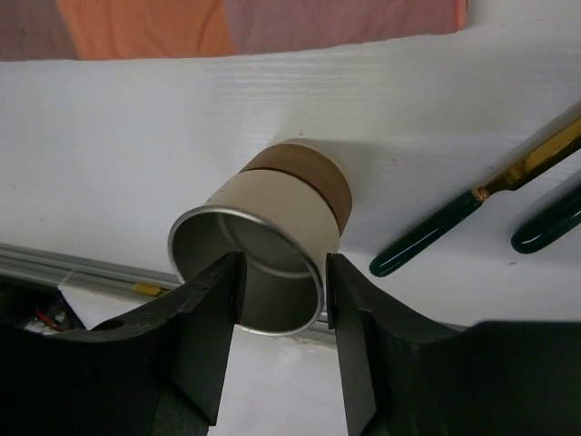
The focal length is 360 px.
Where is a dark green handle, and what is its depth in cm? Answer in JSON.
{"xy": [460, 208], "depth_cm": 18.7}
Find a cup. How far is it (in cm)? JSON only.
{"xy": [281, 213], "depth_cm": 14.8}
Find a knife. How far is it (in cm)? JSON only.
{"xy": [561, 144], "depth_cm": 15.9}
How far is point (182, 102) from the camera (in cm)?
21.7
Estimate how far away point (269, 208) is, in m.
0.147
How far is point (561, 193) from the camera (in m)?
0.171
